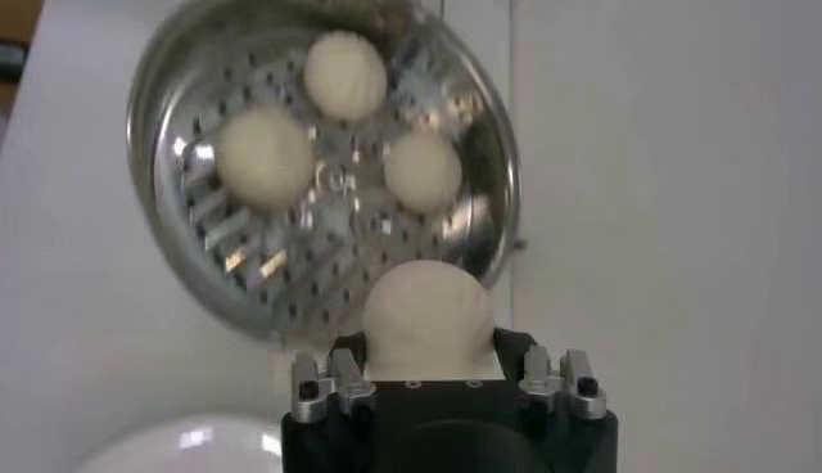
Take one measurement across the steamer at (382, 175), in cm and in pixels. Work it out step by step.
True span ≈ 28.6 cm
Opposite edges: (131, 175), (519, 175)
Apparent span = 519 − 131 = 388 px
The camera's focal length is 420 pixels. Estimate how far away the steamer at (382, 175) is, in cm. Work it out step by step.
Distance = focal length × true span / apparent span = 420 × 28.6 / 388 = 31.0 cm
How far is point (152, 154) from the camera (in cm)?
29.0
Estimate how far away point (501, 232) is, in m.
0.359
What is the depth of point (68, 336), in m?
0.393
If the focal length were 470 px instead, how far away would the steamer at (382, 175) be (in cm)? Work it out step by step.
Distance = focal length × true span / apparent span = 470 × 28.6 / 388 = 34.6 cm
